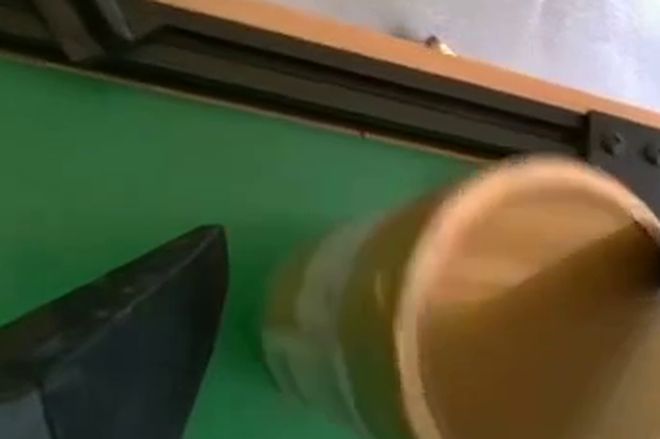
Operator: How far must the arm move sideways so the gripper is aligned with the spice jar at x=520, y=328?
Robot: 1.1 cm right
